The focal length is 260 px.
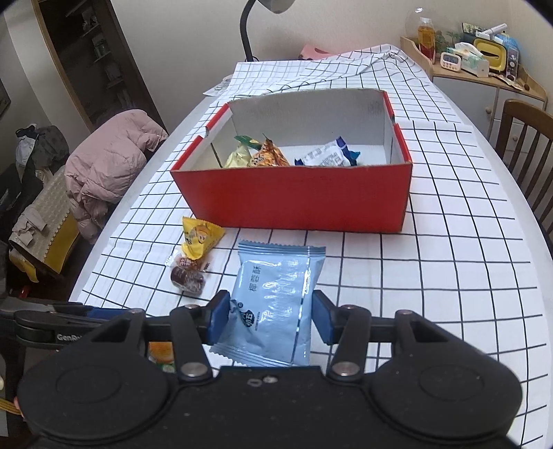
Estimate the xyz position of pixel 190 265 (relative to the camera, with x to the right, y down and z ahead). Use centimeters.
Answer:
(-10.4, 3.9, 31.8)

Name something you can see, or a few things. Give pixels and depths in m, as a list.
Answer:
- table (449, 276): 0.240 m
- flat pack (277, 297): 0.139 m

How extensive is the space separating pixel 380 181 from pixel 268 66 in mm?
815

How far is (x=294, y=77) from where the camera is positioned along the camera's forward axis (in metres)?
0.758

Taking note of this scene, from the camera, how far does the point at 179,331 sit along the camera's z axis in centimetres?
7.6

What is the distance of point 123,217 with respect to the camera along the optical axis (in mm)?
451

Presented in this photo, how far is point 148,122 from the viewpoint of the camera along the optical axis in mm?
1024

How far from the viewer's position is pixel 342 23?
761mm

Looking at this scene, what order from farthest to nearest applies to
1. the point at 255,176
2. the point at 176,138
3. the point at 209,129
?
1. the point at 176,138
2. the point at 209,129
3. the point at 255,176

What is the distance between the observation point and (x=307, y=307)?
13.5cm

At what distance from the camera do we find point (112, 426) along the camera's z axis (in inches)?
1.26

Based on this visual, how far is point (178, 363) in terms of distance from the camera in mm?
58

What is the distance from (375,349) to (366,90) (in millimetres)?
367

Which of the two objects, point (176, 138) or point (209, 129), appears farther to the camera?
point (176, 138)

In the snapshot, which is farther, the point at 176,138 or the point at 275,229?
the point at 176,138

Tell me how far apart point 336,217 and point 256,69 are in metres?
0.794

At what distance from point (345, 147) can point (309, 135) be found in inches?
4.74

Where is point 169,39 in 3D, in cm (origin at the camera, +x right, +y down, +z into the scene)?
(-48.1, -92.4, 88.3)
